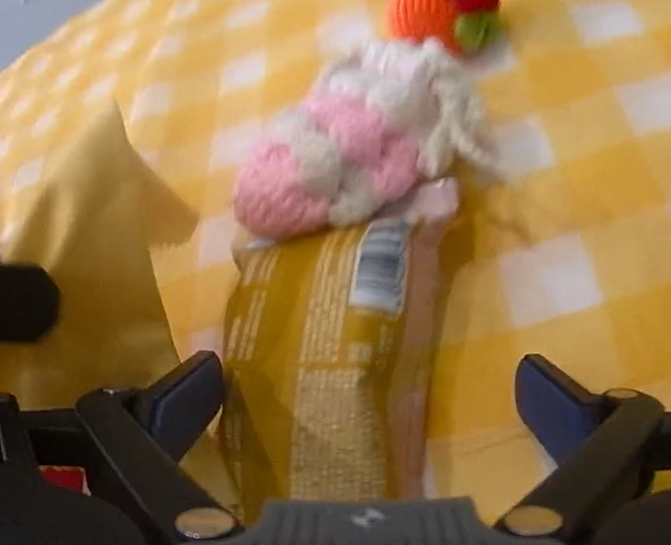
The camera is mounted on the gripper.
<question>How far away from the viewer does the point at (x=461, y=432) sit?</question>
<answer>6.1 inches</answer>
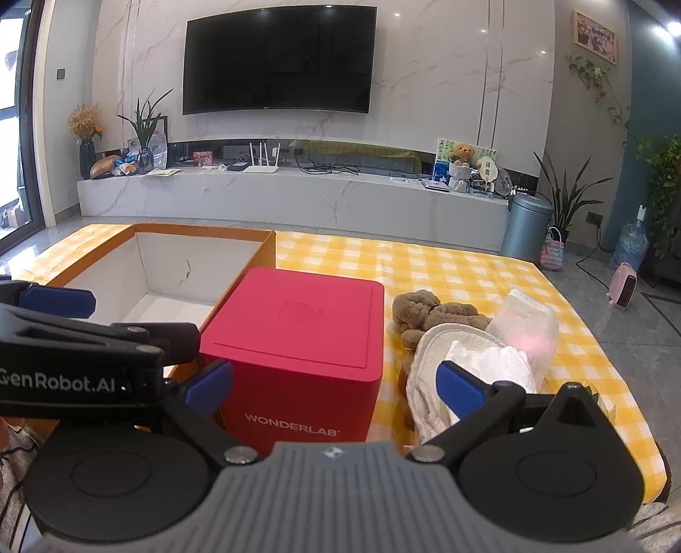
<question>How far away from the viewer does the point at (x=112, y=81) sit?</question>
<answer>62.1 inches</answer>
